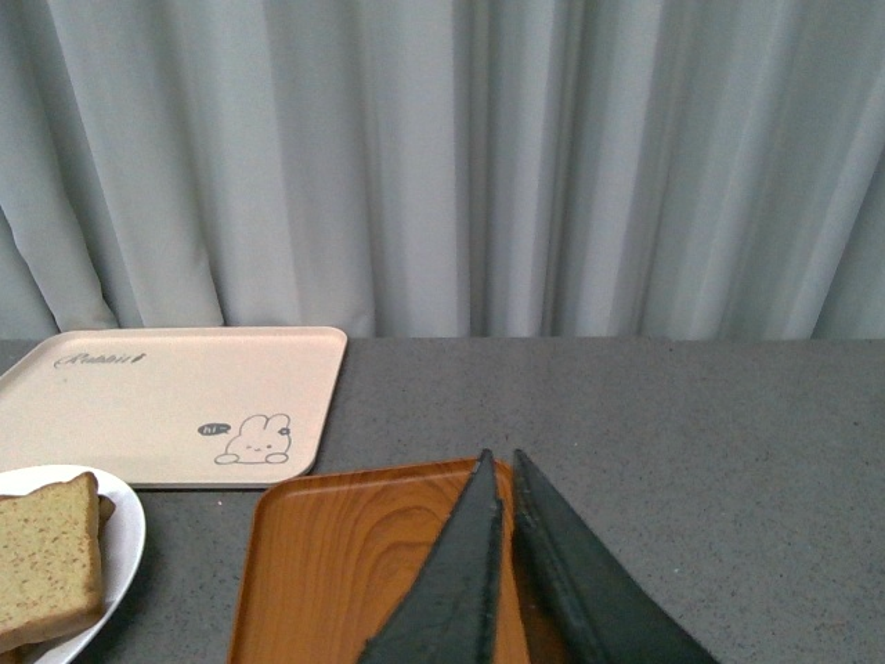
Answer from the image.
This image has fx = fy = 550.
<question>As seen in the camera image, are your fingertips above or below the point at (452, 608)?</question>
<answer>above</answer>
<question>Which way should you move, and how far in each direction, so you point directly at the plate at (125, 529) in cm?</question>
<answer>left: 24.9 cm; down: 26.2 cm</answer>
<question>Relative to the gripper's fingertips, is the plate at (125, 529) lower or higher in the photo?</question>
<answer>lower</answer>
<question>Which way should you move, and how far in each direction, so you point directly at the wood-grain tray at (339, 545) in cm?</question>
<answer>left: 8.9 cm; down: 28.4 cm</answer>
